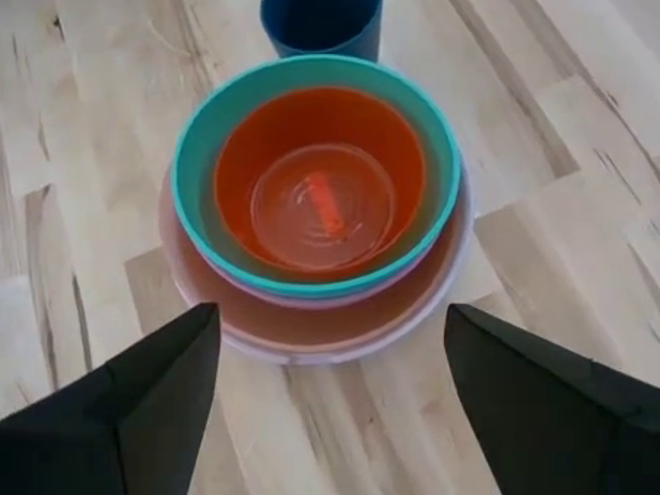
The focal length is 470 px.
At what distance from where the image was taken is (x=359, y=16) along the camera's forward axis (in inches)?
13.34

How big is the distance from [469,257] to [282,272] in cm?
15.8

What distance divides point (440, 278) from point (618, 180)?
0.185 metres

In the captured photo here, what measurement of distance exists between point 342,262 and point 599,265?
18.1cm

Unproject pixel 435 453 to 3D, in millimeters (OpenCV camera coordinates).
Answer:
(69, 135, 317)

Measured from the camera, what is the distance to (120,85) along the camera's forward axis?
16.93 inches

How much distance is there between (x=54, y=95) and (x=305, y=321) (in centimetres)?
36.7

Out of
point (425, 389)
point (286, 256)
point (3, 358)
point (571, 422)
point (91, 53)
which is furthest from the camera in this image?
point (91, 53)

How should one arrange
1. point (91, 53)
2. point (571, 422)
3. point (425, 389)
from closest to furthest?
1. point (571, 422)
2. point (425, 389)
3. point (91, 53)

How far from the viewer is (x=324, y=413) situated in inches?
13.07

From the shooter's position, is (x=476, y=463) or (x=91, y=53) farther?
(x=91, y=53)

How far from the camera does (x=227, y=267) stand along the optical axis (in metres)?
0.223

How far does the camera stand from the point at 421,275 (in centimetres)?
25.2

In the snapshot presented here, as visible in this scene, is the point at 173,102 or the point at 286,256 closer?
the point at 286,256

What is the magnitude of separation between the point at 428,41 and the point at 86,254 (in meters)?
0.338

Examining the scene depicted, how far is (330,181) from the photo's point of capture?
1.024 feet

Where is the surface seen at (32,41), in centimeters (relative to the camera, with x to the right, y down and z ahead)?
(-30.6, -21.3, 46.1)

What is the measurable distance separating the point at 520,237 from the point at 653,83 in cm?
15.1

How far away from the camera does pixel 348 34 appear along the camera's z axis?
14.20 inches

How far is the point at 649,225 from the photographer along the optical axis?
338mm

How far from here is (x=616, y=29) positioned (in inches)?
14.89

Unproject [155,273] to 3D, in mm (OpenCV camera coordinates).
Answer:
(-142, 21, 376)

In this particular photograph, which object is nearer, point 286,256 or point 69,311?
point 286,256
